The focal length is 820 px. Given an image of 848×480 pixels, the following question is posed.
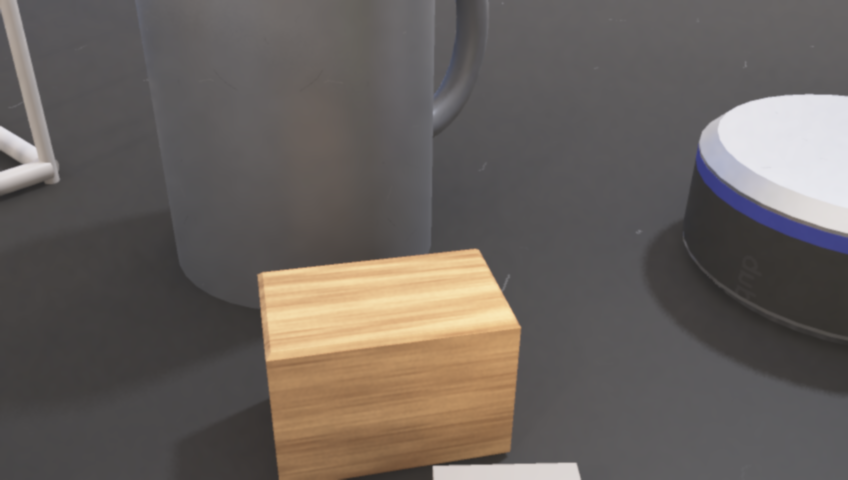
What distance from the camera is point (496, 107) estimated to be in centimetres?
32.5

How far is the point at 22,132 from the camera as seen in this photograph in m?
0.30

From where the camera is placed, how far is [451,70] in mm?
255

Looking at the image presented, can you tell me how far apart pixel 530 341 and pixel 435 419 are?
48 mm

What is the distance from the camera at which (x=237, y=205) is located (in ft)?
0.63

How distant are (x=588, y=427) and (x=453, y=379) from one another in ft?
0.12

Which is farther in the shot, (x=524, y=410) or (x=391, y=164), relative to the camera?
(x=391, y=164)

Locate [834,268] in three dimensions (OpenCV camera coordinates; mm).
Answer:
(92, 6, 185)

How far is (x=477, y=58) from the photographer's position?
25.3 centimetres

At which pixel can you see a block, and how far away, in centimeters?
(388, 364), 14.6 centimeters

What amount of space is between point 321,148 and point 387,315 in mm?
52

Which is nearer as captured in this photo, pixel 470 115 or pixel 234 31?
pixel 234 31

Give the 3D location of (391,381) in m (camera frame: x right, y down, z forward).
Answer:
(-0.006, 0.025, 0.148)

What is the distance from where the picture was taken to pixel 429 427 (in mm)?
155

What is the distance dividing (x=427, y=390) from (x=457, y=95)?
0.13 metres

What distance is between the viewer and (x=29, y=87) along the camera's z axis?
0.25 meters

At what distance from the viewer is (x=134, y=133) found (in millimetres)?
300

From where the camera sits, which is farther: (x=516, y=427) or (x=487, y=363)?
(x=516, y=427)
